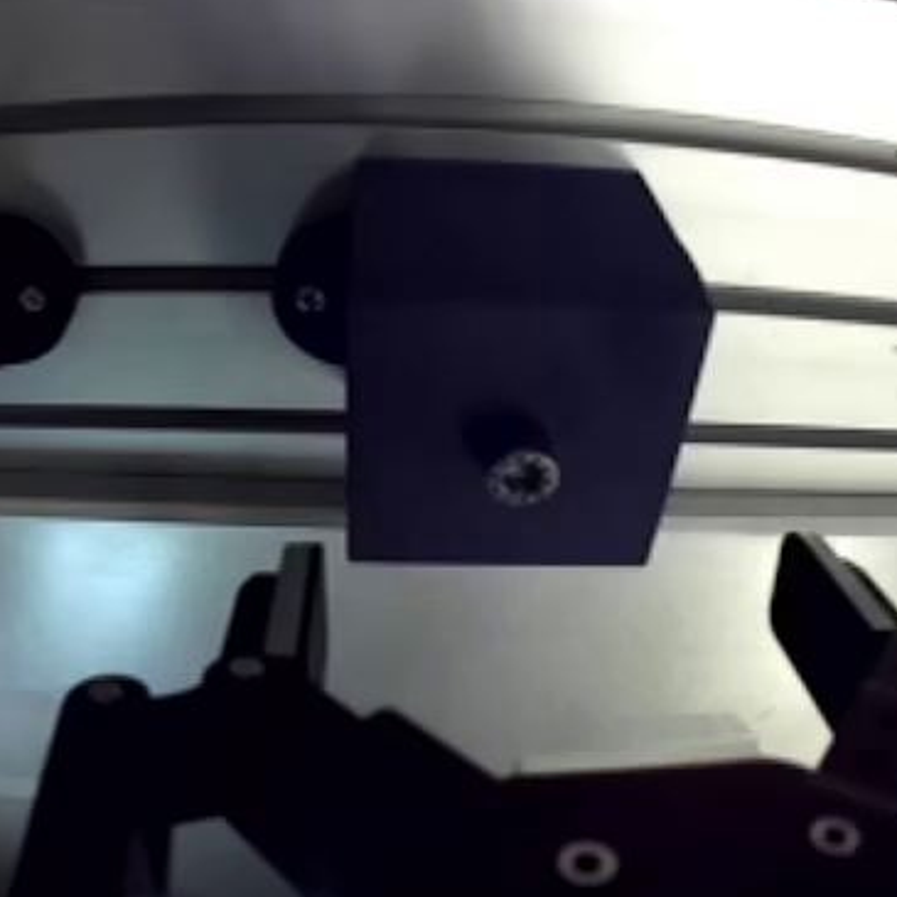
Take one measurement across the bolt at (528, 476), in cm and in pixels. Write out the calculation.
Physical size: about 1.5 cm
Edges: (487, 476), (559, 476)
Size in the image = 559 - 487 = 72 px
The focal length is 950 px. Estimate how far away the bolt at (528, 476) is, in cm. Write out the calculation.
Distance from the camera = focal length * physical size / size in the image = 950 * 1.5 / 72 = 19.8 cm
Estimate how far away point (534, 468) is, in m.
0.20
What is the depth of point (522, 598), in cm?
32.7
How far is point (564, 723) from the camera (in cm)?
37.5
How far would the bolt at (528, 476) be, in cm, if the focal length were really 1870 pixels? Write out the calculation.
Distance from the camera = focal length * physical size / size in the image = 1870 * 1.5 / 72 = 39.0 cm
